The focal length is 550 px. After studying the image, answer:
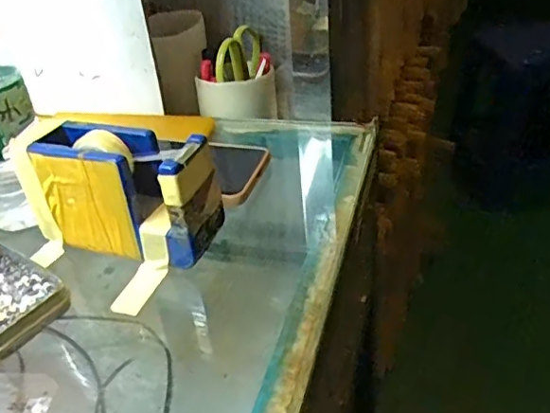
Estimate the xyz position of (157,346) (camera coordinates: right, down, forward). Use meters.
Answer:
(-0.109, 0.130, 0.510)

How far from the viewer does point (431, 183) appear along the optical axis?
1057 mm

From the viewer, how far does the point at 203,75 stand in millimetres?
536

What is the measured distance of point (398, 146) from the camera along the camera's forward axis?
0.983 m

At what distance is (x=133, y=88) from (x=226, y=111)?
94 millimetres

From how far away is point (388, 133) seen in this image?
0.945 metres

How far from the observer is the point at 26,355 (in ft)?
1.693

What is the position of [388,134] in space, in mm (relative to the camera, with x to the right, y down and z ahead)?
(195, -125, 947)

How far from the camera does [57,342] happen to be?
52.5cm

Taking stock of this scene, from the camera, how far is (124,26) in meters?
0.487

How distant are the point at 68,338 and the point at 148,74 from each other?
0.266 meters

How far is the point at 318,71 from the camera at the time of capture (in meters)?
0.489

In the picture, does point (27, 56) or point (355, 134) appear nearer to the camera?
point (355, 134)

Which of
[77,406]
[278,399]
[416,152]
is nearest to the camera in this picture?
[278,399]

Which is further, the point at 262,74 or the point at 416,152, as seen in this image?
the point at 416,152

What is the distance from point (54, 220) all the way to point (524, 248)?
1.117 meters

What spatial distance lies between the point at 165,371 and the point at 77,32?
33.1 centimetres

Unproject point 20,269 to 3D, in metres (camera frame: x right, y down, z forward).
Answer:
(-0.171, 0.042, 0.362)

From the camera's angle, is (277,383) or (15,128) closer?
(277,383)

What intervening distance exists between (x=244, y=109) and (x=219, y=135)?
3.9cm

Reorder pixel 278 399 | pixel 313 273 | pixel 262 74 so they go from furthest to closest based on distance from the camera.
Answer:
pixel 262 74 > pixel 313 273 > pixel 278 399

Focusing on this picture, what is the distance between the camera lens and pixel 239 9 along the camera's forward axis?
0.551 metres

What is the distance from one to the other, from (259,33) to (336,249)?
0.284 meters
